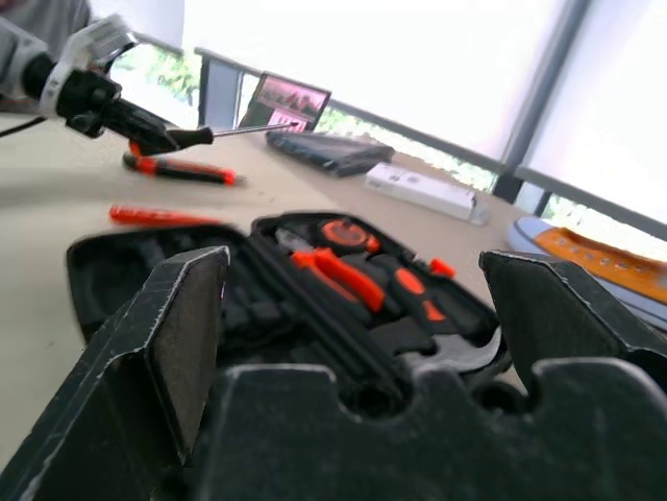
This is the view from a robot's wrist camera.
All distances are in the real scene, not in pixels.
The spot at (635,147) and the spot at (408,347) are 65.6 cm apart.
The z-distance from the camera to the spot at (206,174) is 52.2 cm.
The spot at (604,350) appears at a camera distance of 6.0 cm.
The spot at (350,138) sits 86.1 cm from the camera.
